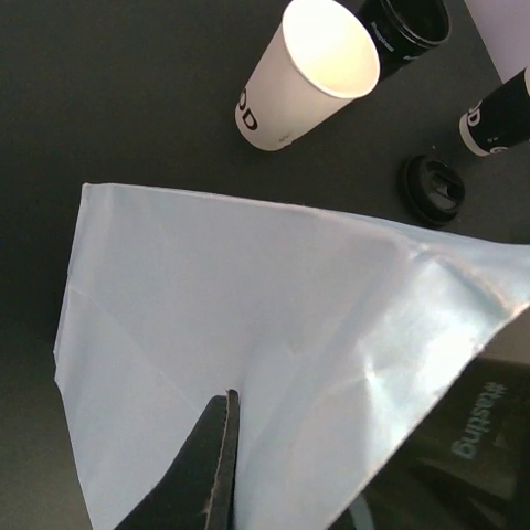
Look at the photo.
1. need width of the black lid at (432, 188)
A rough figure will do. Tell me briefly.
The black lid at (432, 188): about 3 inches.
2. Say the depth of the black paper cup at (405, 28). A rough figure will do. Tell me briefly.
Depth: 15 inches.
